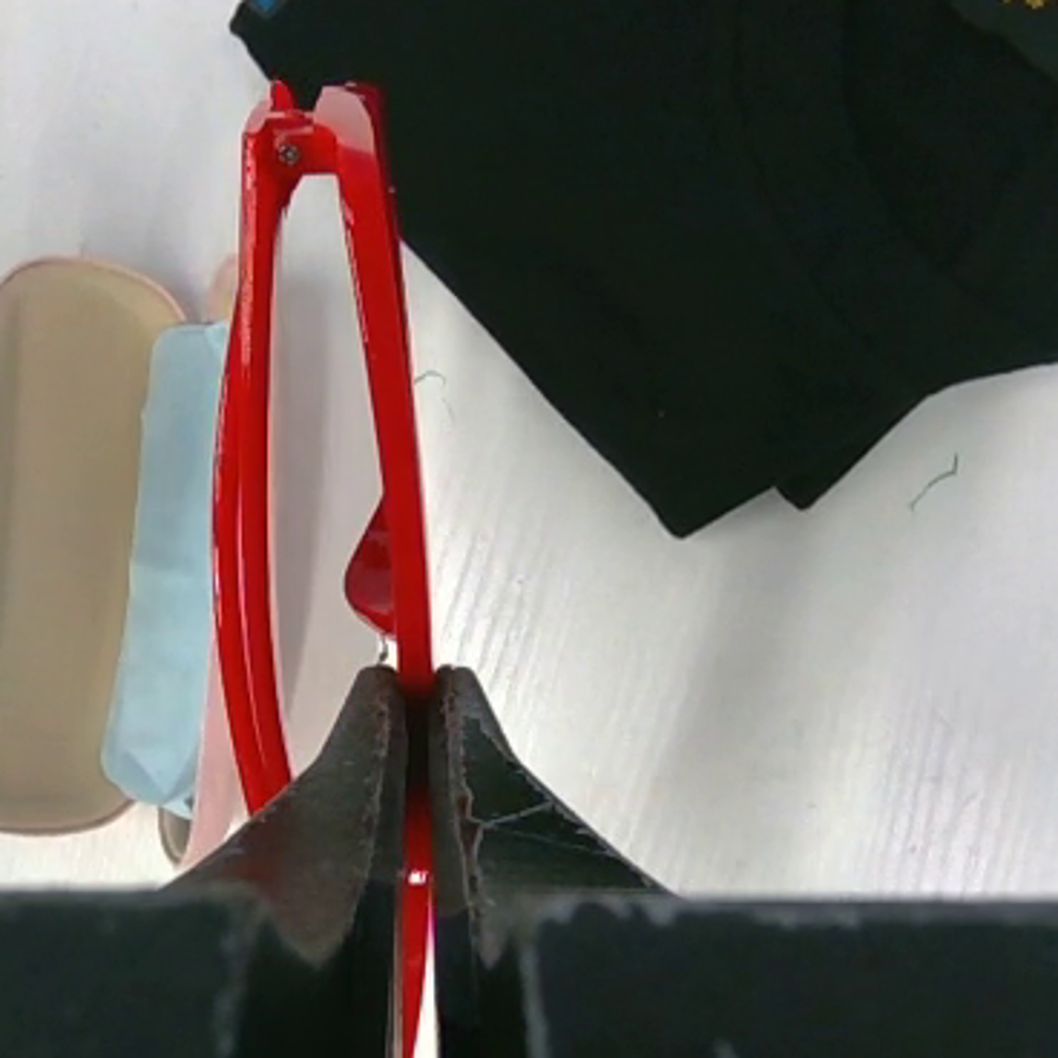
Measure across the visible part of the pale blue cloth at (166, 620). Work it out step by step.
Real span ~ 13.8 cm
Edges: (144, 801), (204, 324)
Apparent span = sqrt((204 - 144)**2 + (801 - 324)**2) = 481 px
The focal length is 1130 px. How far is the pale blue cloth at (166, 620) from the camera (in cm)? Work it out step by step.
Distance from the camera = focal length * real span / apparent span = 1130 * 13.8 / 481 = 32.4 cm
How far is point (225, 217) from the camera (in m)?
0.33
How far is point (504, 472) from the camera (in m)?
0.30
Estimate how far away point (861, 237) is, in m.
0.26
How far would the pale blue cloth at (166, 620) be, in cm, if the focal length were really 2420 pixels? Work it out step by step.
Distance from the camera = focal length * real span / apparent span = 2420 * 13.8 / 481 = 69.4 cm
